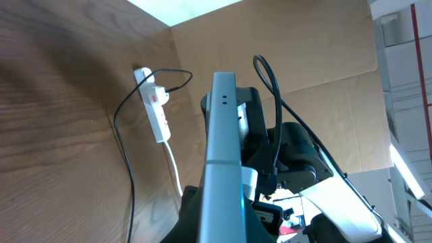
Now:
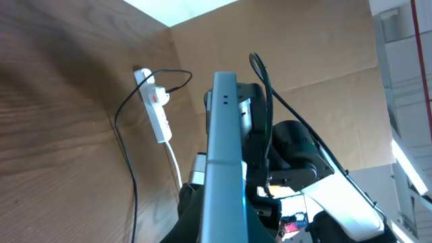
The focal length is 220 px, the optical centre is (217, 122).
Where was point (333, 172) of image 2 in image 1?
[332, 175]
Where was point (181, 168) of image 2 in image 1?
[179, 168]
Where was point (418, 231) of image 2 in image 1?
[415, 236]
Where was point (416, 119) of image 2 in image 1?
[414, 123]
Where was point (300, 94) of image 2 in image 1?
[299, 96]
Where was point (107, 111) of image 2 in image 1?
[106, 109]
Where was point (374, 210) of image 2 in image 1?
[372, 213]
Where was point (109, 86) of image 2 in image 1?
[108, 85]
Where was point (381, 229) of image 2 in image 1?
[379, 232]
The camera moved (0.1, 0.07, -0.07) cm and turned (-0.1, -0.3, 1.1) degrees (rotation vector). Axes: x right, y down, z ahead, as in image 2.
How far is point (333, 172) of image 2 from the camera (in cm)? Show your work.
In image 1: (332, 175)
Lens distortion: small
With the camera's turn undone = (332, 175) rotated by (0.1, 0.3, -1.1) degrees = (334, 173)
Shift in x = 334 - 333 = 1 px, too small to triangulate
Depth by eye ≈ 26.8 cm
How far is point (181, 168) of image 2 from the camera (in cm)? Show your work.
In image 1: (179, 168)
Lens distortion: small
With the camera's turn undone = (179, 168) rotated by (0.1, 0.3, -1.1) degrees = (181, 168)
Shift in x = 181 - 181 = 0 px, too small to triangulate
Depth by eye ≈ 72.2 cm
